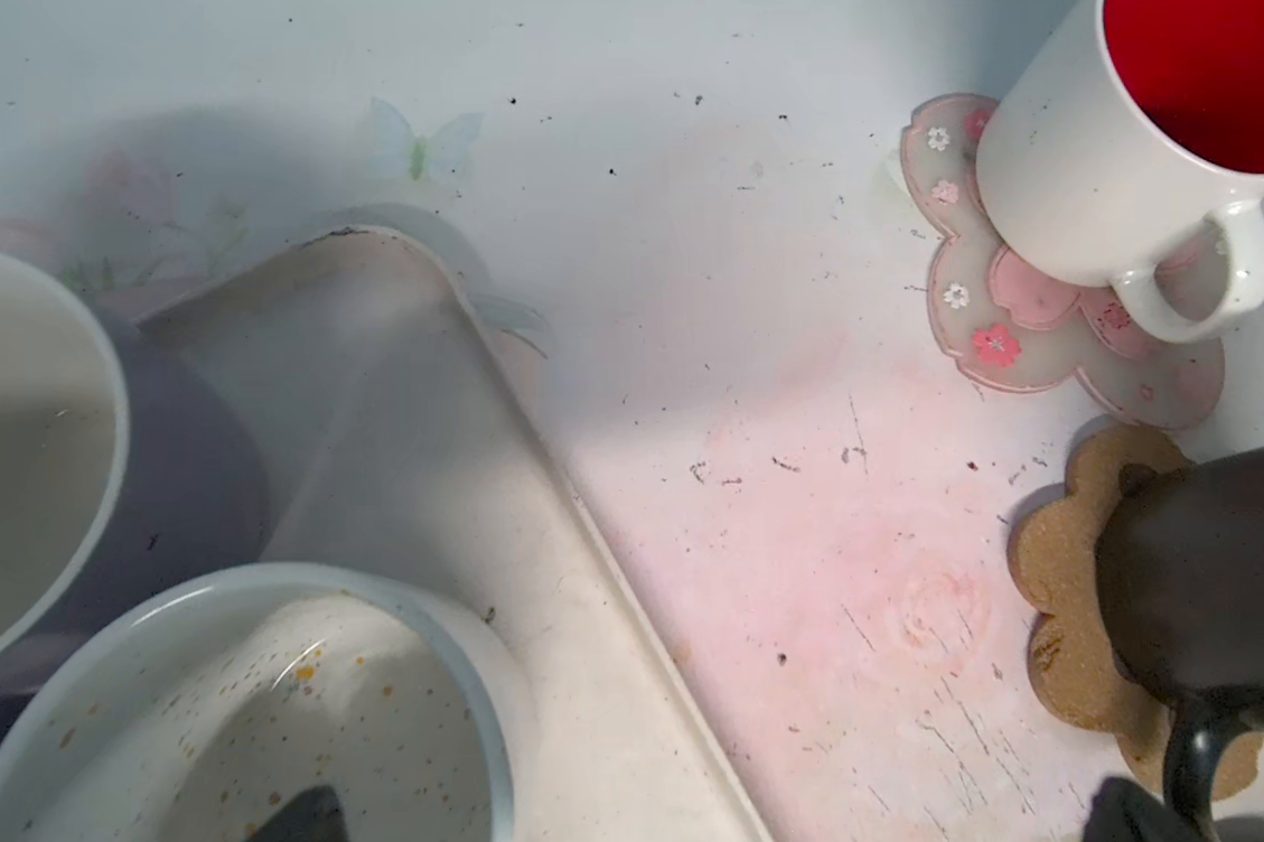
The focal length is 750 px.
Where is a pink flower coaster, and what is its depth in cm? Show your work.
Position in the image: (1027, 329)
Endpoints: (901, 153), (1154, 425)
Span in pixels = sqrt((1154 - 901)**2 + (425 - 153)**2) = 371 px
Physical span ~ 13.7 cm
Depth = focal length * physical span / span in pixels = 750 * 13.7 / 371 = 27.7 cm
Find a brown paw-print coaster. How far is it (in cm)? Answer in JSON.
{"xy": [1079, 684], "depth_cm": 25.2}
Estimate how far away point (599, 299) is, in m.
0.266
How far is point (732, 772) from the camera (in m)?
0.222
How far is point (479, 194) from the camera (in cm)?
26.9
